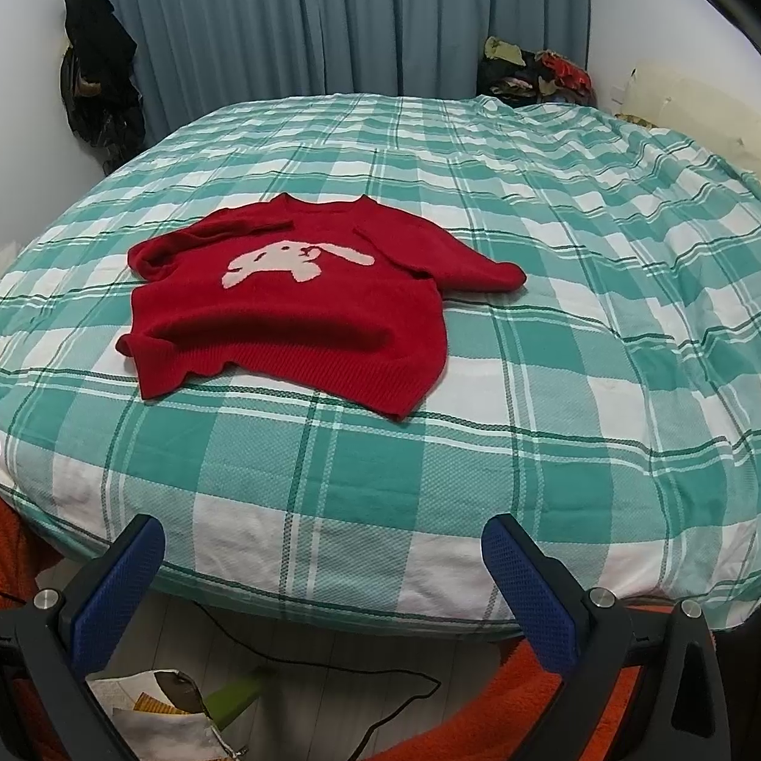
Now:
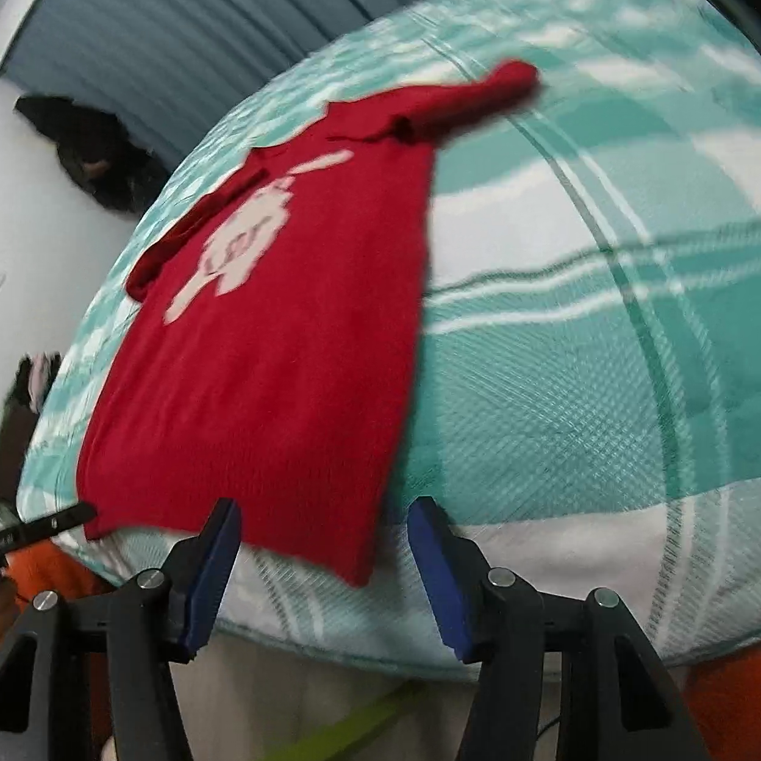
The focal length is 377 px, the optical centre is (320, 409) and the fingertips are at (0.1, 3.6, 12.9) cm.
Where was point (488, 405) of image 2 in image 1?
[442, 484]
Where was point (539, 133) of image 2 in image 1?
[504, 331]
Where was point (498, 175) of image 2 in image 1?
[471, 354]
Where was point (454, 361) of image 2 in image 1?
[430, 458]
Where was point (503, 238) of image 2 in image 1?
[463, 399]
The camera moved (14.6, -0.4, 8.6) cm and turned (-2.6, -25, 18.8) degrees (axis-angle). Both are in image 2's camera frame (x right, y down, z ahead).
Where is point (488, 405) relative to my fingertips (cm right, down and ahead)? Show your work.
Match in image 1: (442, 484)
Lens distortion: small
With the camera's turn undone = (442, 484) rotated by (2.6, 25, -18.8) degrees = (689, 398)
Parallax in x = 689 - 488 = 201 px
Pixels from centre = 689 - 320 = 369 px
Depth = (focal length · move right - pixels from centre · move ahead) / parallax = (377 · 14.6 - 369 · 8.6) / 201 = (5504.2 - 3173.4) / 201 = 2330.8 / 201 = 11.6 cm
Right of the camera ≈ 5.5 cm
Down from the camera ≈ -0.1 cm
From the fingertips = (right, down, depth) - fingertips = (5.5, -0.1, 11.6) - (0.1, 3.6, 12.9) = (5.4, -3.7, -1.3) cm
Between the fingers? no
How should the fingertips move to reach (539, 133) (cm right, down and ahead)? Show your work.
Match in image 1: (504, 331)
Lens distortion: too large to triangulate
Estimated depth ≈ 15.1 cm
Right of the camera ≈ 13.2 cm
Down from the camera ≈ -16.5 cm
From the fingertips = (right, down, depth) - fingertips = (13.2, -16.5, 15.1) - (0.1, 3.6, 12.9) = (13.1, -20.1, 2.2) cm
Between the fingers? no
